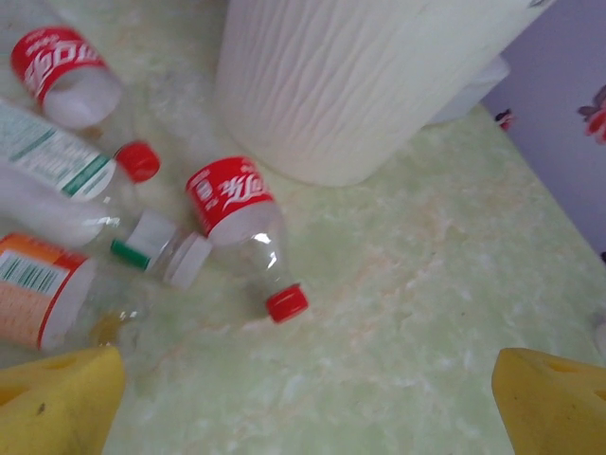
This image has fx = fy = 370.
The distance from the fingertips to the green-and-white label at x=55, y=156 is 22.3 centimetres.
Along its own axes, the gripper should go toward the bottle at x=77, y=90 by 17.6 centimetres to the left and 2.7 centimetres up.
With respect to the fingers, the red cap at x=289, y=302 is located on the left.
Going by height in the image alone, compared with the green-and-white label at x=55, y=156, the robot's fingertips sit lower.
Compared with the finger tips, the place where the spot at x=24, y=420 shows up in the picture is lower.
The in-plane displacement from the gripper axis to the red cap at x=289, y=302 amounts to 1.4 centimetres to the left and 10.4 centimetres down.
